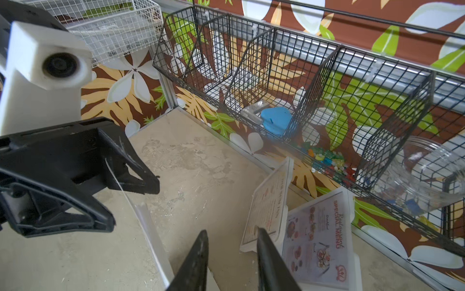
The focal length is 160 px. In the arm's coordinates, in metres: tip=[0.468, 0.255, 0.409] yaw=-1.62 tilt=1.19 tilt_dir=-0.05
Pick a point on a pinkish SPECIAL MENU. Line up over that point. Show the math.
Pinkish SPECIAL MENU: pixel (320, 238)
Spot straight below the gripper: (229, 286)
Gap right in the image ~ 0.175 m
Gap up in the image ~ 0.062 m
Image right, in the arm's axes = (cos(yaw), sin(yaw)) = (cos(-1.62), sin(-1.62)) = (-0.049, -0.999)
Image up, in the arm's axes = (-sin(yaw), cos(yaw)) = (0.999, -0.049)
Move = gap right * image right + gap up * image up = 0.175 * (-0.049, -0.999) + 0.062 * (0.999, -0.049) = (0.053, -0.178) m
Goal = tip + move = (0.468, 0.255) + (0.053, -0.178) = (0.521, 0.077) m
Length of the move = sqrt(0.053**2 + (-0.178)**2) = 0.186 m
Lined up to begin with (within 0.02 m)? 0.186 >= 0.02, so no
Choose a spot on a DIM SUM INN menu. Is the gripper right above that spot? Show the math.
DIM SUM INN menu: pixel (271, 201)
Spot straight below the gripper: (229, 286)
Gap right in the image ~ 0.086 m
Gap up in the image ~ 0.123 m
Image right, in the arm's axes = (cos(yaw), sin(yaw)) = (cos(-1.62), sin(-1.62)) = (-0.049, -0.999)
Image up, in the arm's axes = (-sin(yaw), cos(yaw)) = (0.999, -0.049)
Move = gap right * image right + gap up * image up = 0.086 * (-0.049, -0.999) + 0.123 * (0.999, -0.049) = (0.119, -0.092) m
Goal = tip + move = (0.468, 0.255) + (0.119, -0.092) = (0.587, 0.163) m
Length of the move = sqrt(0.119**2 + (-0.092)**2) = 0.150 m
Lined up (within 0.02 m)? 0.150 >= 0.02, so no
